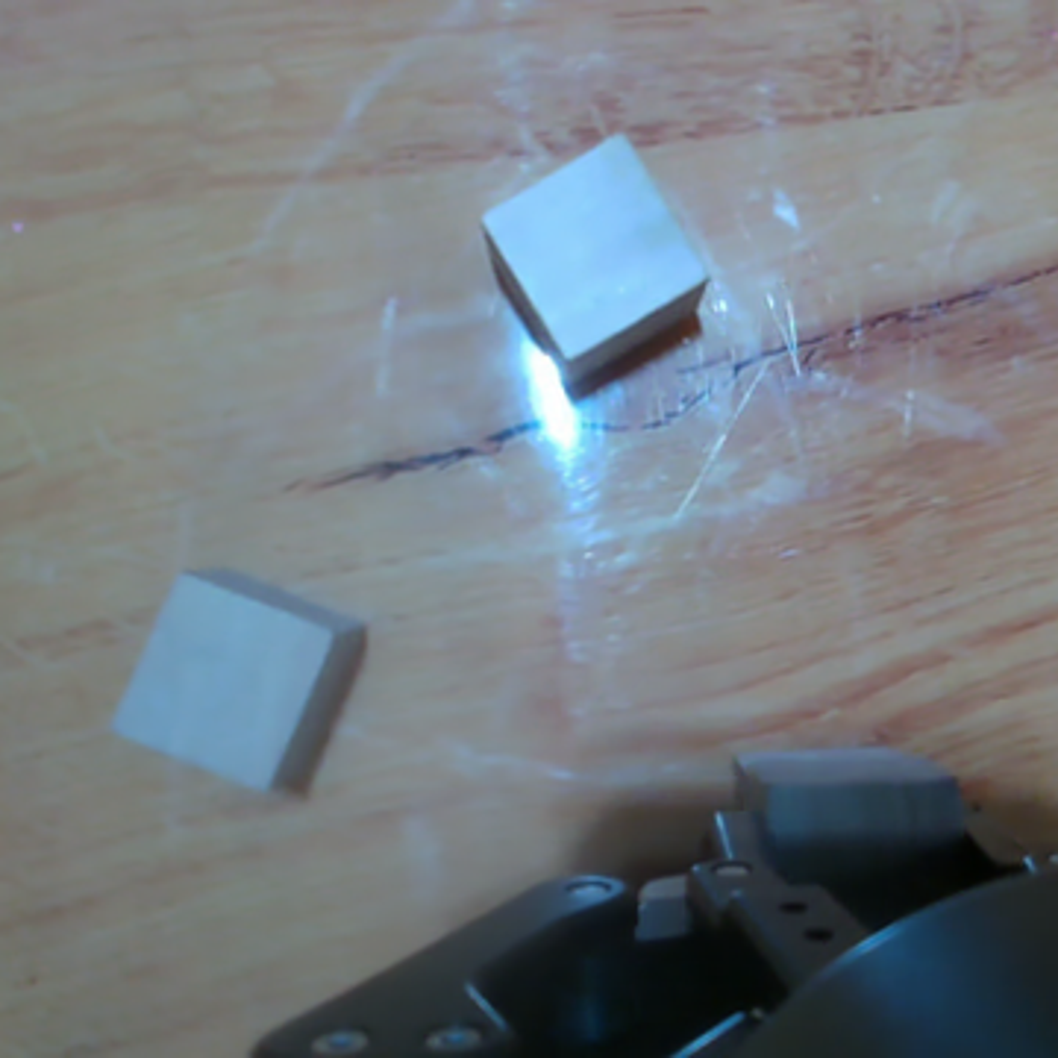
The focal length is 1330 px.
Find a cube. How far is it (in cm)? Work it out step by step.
Location: (601, 268)
Opposite edges: (519, 307), (672, 215)
Size in the image = sqrt((672 - 519)^2 + (307 - 215)^2) = 179 px
True size: about 3.1 cm
Depth = focal length * true size / size in the image = 1330 * 3.1 / 179 = 23.0 cm
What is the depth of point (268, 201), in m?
0.262
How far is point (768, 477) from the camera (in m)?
0.261
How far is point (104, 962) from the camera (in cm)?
25.7
